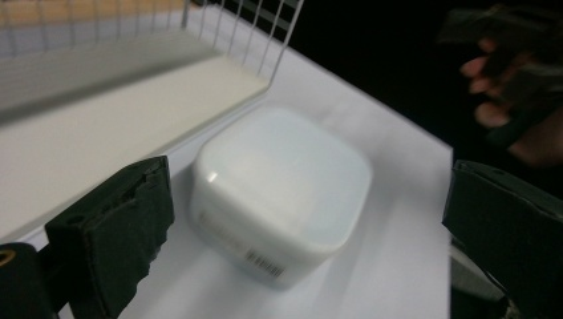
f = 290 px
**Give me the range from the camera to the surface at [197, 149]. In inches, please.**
About 11 in from the camera.

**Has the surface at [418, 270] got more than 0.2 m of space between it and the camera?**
yes

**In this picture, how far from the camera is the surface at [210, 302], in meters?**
The depth is 0.18 m.

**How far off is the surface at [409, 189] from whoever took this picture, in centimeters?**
Its depth is about 35 cm.

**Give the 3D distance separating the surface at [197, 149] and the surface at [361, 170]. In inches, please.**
Roughly 6 in in a straight line.

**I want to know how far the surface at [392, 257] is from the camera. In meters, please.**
Close to 0.27 m.

